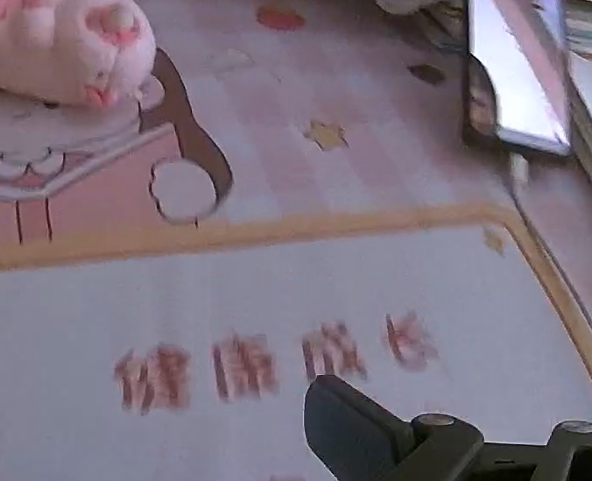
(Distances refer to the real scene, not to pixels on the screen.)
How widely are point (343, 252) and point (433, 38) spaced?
0.248 metres

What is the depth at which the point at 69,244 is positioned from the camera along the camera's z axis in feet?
0.933

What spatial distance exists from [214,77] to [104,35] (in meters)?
0.096

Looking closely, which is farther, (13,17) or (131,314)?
(13,17)

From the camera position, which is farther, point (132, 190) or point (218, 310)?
point (132, 190)

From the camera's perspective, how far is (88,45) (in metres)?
0.308

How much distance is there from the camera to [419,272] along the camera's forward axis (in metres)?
0.318

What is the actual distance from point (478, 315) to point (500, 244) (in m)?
0.054

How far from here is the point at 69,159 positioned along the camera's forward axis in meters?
0.322

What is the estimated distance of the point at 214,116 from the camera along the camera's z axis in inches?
14.54

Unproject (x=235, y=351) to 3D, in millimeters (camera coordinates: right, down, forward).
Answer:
(-24, 45, 265)

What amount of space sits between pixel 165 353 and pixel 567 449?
7.66 inches

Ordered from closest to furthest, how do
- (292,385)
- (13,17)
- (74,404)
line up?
(74,404) → (292,385) → (13,17)

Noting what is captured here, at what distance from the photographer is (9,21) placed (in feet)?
0.987

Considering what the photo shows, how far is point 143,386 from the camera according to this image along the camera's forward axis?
0.244 m

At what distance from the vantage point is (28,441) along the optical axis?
21.7cm

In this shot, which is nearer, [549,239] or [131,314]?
[131,314]

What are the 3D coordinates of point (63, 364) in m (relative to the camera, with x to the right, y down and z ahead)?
(-0.089, 0.049, 0.242)

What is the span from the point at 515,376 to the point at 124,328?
0.580ft

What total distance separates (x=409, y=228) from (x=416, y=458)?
257 mm

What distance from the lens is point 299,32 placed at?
1.496ft

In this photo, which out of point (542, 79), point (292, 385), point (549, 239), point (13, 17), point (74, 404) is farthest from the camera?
point (542, 79)

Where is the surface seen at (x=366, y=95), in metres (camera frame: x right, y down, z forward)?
(0.048, -0.091, 0.416)
